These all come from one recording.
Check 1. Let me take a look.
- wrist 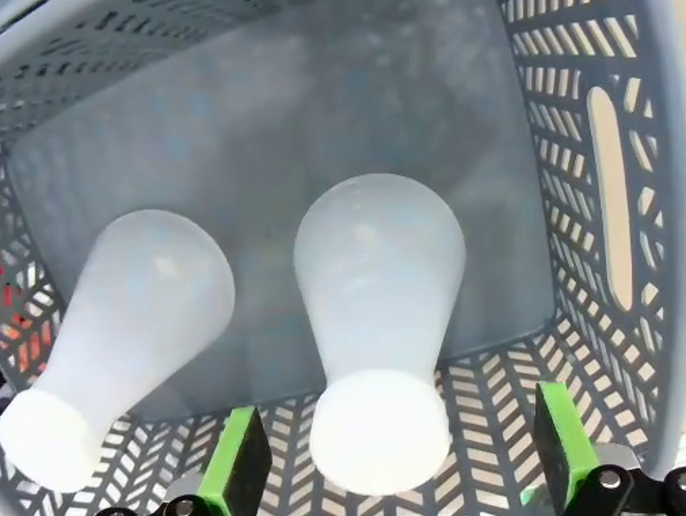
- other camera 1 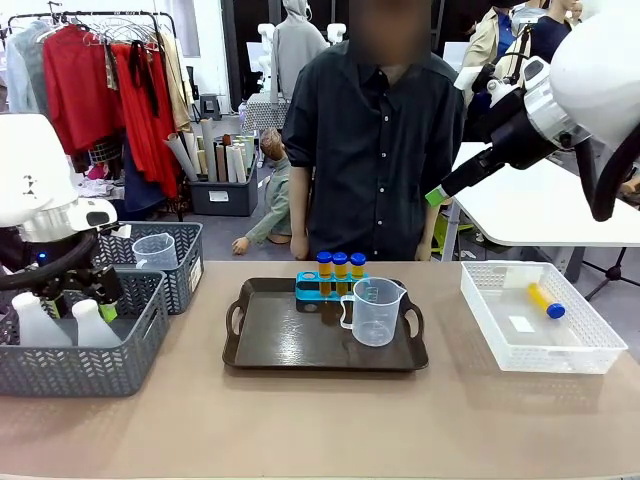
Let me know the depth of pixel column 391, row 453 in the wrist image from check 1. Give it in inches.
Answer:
5.0
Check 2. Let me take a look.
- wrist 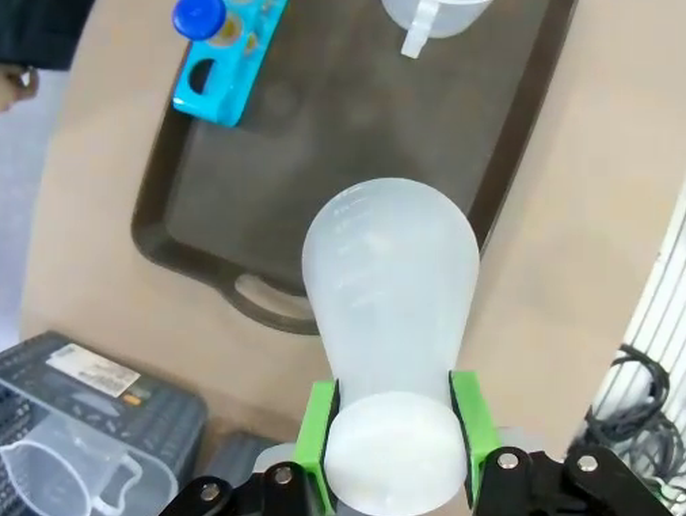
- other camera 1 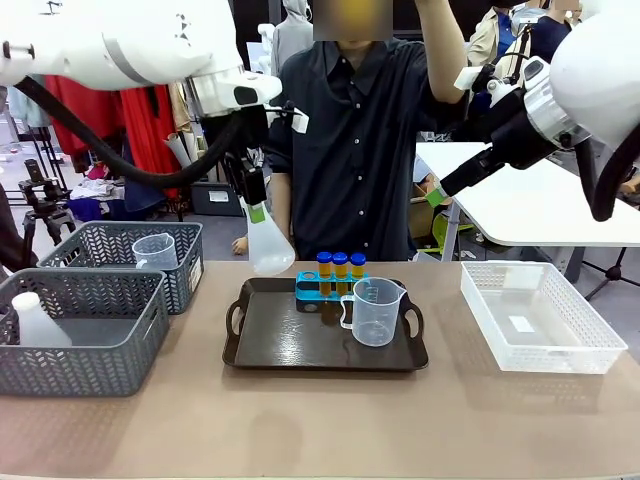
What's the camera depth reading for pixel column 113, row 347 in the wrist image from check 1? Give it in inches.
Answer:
6.8
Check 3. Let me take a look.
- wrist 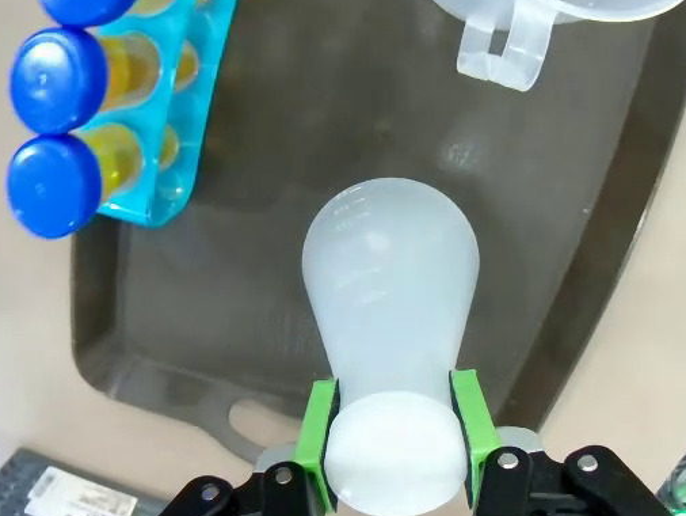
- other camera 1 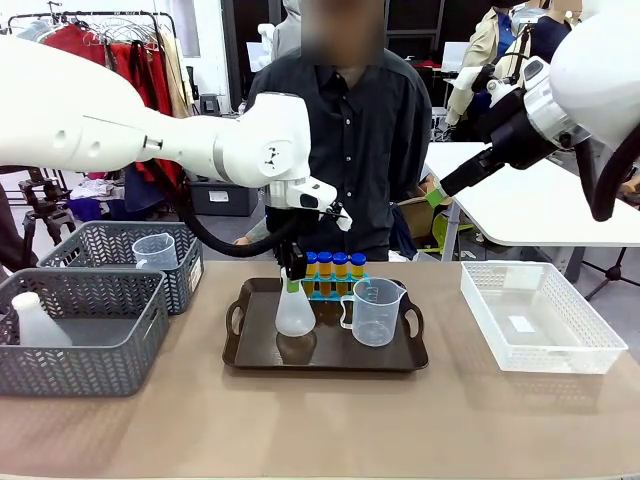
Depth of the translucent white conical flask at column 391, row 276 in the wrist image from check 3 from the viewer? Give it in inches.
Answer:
6.7
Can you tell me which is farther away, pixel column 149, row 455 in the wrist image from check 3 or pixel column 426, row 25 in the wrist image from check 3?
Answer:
pixel column 149, row 455 in the wrist image from check 3
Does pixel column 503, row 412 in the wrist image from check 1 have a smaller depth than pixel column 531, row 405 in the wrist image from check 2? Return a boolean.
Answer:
True
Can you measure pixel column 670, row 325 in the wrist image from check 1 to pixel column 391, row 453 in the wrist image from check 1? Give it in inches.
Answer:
3.8
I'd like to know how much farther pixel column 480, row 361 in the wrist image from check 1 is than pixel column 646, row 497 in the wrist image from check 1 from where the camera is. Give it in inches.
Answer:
7.4
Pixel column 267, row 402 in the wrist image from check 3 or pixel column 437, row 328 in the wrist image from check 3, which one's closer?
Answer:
pixel column 437, row 328 in the wrist image from check 3
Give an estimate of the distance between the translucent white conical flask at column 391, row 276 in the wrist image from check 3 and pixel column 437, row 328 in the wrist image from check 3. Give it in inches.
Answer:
1.0
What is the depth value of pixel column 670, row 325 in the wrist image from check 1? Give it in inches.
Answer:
5.1
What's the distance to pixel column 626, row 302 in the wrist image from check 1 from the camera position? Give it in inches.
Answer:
6.5
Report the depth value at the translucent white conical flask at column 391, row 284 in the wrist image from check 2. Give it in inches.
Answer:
6.6
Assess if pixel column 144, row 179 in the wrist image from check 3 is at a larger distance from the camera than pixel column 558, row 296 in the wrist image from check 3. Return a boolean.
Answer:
False
